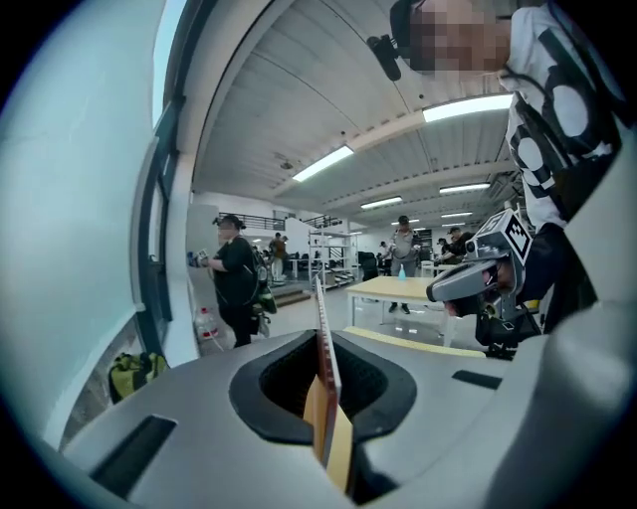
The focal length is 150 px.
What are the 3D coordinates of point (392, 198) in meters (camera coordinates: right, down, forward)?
(1.916, -1.517, 3.431)

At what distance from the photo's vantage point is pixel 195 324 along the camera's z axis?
1409mm

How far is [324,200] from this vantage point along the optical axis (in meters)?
4.411

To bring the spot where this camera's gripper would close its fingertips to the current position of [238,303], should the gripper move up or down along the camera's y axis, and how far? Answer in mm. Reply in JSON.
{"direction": "down", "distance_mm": 364}

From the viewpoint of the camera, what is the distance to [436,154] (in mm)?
1975

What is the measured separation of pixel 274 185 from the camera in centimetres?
328.9

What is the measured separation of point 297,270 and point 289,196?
279.8cm

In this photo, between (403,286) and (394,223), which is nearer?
(403,286)

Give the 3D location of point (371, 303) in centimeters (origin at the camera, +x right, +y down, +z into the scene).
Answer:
(121.5, 101.3, 315.2)

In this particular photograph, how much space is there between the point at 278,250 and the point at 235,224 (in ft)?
12.029

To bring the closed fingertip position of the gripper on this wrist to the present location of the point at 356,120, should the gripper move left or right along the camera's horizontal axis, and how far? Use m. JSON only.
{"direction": "right", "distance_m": 0.512}

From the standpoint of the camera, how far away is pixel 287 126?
161.8cm

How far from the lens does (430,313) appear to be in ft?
7.277

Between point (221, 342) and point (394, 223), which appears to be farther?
point (394, 223)

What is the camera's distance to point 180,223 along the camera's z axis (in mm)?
1431

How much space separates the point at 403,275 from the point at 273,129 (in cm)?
258.3

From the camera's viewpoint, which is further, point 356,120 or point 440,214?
point 440,214

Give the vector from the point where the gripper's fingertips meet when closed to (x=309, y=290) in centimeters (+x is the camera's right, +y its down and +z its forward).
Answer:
(-23.7, 91.3, 426.1)

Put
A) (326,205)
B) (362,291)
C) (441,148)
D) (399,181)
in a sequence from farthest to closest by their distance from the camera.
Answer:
(326,205) > (399,181) > (441,148) > (362,291)

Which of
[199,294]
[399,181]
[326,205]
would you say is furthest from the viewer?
[326,205]

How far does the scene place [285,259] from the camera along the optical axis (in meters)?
5.206

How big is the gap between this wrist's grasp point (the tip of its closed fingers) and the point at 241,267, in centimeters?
133.4

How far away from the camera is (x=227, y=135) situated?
1.592 metres

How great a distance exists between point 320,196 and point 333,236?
1407 millimetres

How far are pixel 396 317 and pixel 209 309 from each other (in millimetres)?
2819

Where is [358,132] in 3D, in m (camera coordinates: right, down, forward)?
(0.600, -1.800, 1.748)

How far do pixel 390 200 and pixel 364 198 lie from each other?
2.463ft
